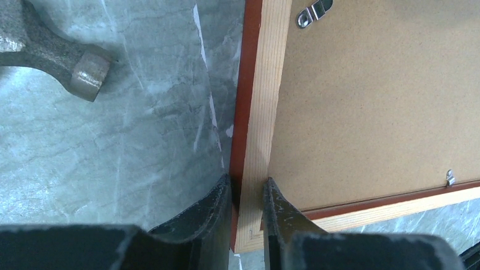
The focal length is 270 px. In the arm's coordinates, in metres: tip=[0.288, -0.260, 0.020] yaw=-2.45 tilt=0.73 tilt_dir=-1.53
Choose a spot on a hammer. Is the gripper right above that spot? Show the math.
Hammer: at (75, 62)
Going straight down, the gripper lands at: (246, 178)
Error right in the picture ≈ -0.070 m
Error up in the picture ≈ 0.064 m
Picture right, in the arm's axes = (cos(yaw), sin(yaw)) = (cos(-2.45), sin(-2.45)) = (-0.770, -0.638)
Picture up, in the arm's axes = (-sin(yaw), cos(yaw)) = (0.638, -0.770)
Move = error right · picture right + error up · picture up = -0.070 · (-0.770, -0.638) + 0.064 · (0.638, -0.770) = (0.095, -0.005) m
Target = tip + move = (0.288, -0.260) + (0.095, -0.005) = (0.383, -0.265) m
Length of the move = √(0.095² + (-0.005)²) = 0.095 m
Lined up (within 0.02 m)? 0.095 ≥ 0.02, so no
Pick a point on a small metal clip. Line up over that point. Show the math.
Small metal clip: at (449, 177)
Going straight down, the gripper lands at: (246, 178)
Error right in the picture ≈ 0.202 m
Error up in the picture ≈ -0.037 m
Picture right, in the arm's axes = (cos(yaw), sin(yaw)) = (cos(-2.45), sin(-2.45)) = (-0.770, -0.638)
Picture up, in the arm's axes = (-sin(yaw), cos(yaw)) = (0.638, -0.770)
Move = error right · picture right + error up · picture up = 0.202 · (-0.770, -0.638) + (-0.037) · (0.638, -0.770) = (-0.179, -0.100) m
Target = tip + move = (0.288, -0.260) + (-0.179, -0.100) = (0.109, -0.360) m
Length of the move = √((-0.179)² + (-0.100)²) = 0.205 m
Lined up before the move (within 0.02 m)? 0.205 ≥ 0.02, so no
